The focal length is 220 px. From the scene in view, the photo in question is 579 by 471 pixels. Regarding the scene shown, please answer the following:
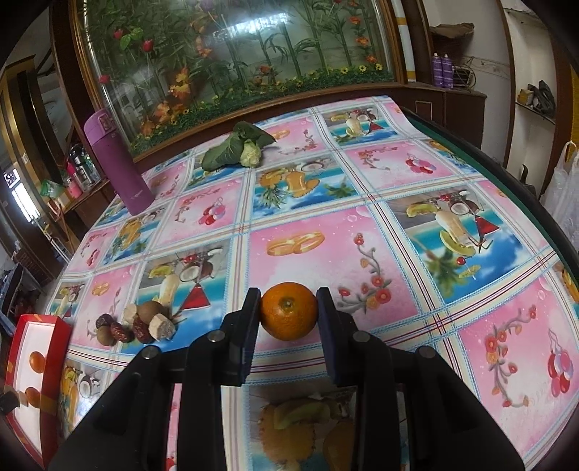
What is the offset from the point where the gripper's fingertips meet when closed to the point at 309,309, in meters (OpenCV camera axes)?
(0.010, -0.002, -0.023)

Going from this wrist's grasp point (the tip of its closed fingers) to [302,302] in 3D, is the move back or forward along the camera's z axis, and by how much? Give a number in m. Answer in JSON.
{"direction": "back", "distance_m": 0.024}

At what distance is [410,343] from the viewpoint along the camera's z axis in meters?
0.115

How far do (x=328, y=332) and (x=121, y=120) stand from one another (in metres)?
1.629

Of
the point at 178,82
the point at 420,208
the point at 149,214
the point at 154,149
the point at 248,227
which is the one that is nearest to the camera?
the point at 420,208

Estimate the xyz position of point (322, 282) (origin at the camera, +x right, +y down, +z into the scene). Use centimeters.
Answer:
(2.8, 3.3, 16.8)

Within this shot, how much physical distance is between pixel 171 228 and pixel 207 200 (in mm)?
70

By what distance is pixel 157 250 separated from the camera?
256mm

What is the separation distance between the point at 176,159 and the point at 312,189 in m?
0.387

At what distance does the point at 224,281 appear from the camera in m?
0.193

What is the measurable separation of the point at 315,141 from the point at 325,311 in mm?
355

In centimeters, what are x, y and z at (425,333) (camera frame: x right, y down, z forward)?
(9.0, 6.2, 11.6)

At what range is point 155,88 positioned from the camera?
0.902 m

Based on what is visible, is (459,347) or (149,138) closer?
(459,347)

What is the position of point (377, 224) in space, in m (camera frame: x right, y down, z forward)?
(0.085, -0.013, 0.196)

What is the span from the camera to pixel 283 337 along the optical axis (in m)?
0.104

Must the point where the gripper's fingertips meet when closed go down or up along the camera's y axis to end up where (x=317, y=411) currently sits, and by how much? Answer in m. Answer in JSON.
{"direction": "down", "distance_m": 0.064}

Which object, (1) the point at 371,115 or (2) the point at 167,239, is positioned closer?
(2) the point at 167,239

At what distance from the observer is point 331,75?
972 mm

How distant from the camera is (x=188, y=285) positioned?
0.200 meters

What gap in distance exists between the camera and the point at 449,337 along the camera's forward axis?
107mm

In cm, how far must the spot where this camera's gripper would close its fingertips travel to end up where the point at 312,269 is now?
5.6

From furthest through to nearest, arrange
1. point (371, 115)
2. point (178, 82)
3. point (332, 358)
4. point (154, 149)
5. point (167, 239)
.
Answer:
point (154, 149) > point (178, 82) > point (371, 115) > point (167, 239) > point (332, 358)

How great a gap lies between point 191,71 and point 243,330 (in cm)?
132.4

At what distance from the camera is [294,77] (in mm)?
981

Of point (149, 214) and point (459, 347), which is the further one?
point (149, 214)

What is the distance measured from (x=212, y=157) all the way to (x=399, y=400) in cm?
42.7
